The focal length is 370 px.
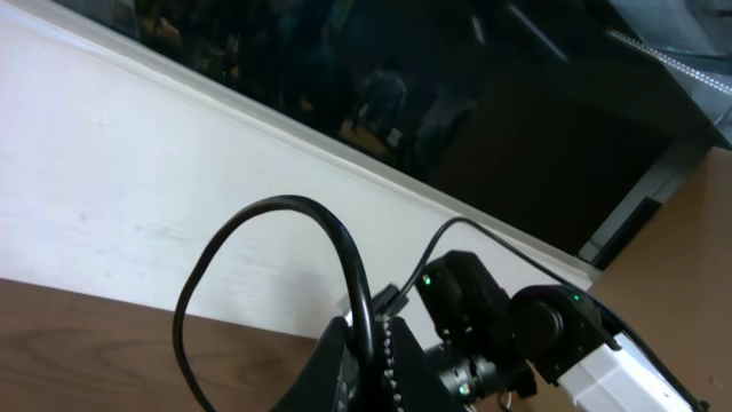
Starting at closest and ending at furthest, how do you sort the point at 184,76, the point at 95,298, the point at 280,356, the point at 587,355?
the point at 587,355, the point at 184,76, the point at 95,298, the point at 280,356

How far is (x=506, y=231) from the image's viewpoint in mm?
809

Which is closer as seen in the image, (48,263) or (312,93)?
(48,263)

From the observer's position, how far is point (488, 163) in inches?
34.34

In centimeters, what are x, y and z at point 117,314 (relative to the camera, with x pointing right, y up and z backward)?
(-38.7, -16.5, -56.7)

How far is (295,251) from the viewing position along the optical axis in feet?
2.122

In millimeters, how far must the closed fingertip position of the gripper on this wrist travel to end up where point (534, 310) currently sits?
229

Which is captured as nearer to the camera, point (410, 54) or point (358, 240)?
point (358, 240)

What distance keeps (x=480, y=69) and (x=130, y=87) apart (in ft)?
2.136

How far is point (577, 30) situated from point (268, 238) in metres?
0.803

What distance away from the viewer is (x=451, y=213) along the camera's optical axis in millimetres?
721

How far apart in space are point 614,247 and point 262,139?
922 millimetres

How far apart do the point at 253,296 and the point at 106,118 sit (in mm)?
360

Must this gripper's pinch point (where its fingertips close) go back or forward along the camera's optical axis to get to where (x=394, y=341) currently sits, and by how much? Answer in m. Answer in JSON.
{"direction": "back", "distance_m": 0.018}

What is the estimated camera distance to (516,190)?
3.011ft

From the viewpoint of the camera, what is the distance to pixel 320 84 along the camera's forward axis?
706 millimetres

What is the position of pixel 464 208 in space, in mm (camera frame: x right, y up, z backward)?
(193, -4, -746)

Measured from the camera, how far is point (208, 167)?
1.757 feet

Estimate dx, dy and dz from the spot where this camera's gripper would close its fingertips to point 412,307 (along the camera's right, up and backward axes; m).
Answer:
(0.095, -0.182, -0.705)

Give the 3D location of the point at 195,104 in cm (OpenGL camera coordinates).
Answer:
(-23.1, 13.6, -49.2)

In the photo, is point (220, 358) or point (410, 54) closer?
point (220, 358)

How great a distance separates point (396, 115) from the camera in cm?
77.7

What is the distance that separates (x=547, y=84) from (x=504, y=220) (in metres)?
0.332

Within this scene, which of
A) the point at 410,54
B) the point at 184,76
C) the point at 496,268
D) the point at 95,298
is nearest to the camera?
the point at 184,76

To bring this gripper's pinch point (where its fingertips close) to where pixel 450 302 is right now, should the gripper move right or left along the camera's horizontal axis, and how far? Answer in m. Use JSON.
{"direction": "right", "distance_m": 0.076}

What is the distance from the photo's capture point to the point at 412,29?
725 mm

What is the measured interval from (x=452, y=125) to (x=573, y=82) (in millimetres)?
315
